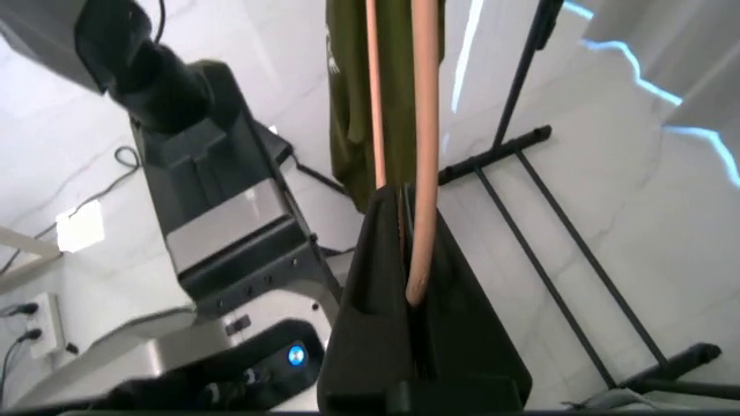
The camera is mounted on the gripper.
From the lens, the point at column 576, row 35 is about 1318 mm away.
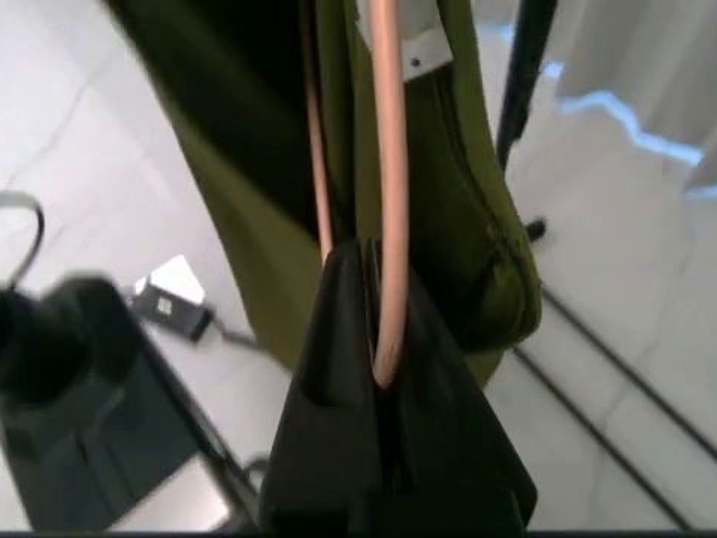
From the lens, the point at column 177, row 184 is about 1395 mm away.
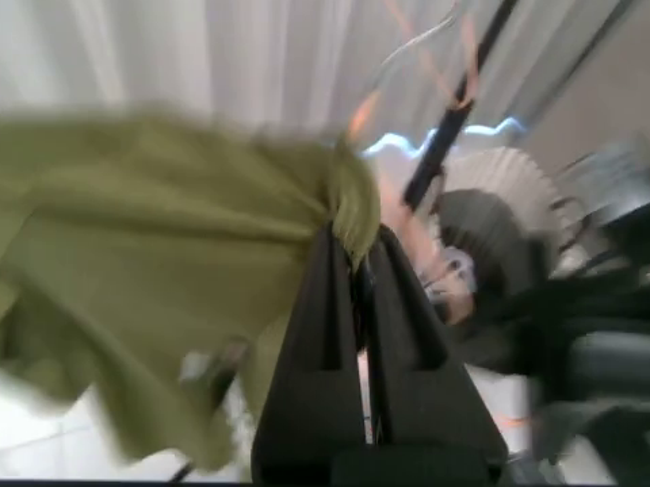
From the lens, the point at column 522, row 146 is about 1793 mm away.
